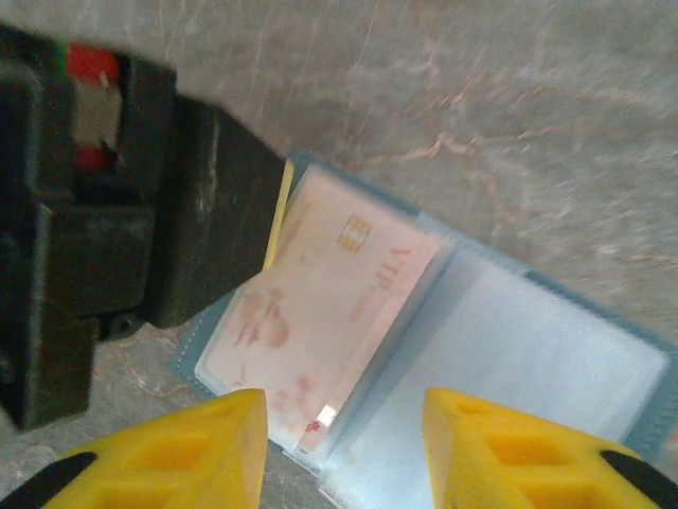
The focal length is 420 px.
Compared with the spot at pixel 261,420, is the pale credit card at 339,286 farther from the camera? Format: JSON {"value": true}
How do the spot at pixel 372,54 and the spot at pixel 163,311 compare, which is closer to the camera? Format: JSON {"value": "spot at pixel 163,311"}
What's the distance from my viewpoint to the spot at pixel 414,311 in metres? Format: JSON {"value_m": 0.146}
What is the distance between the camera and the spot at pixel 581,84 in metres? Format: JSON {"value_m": 0.143}
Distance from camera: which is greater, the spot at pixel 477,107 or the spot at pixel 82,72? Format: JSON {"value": "spot at pixel 477,107"}
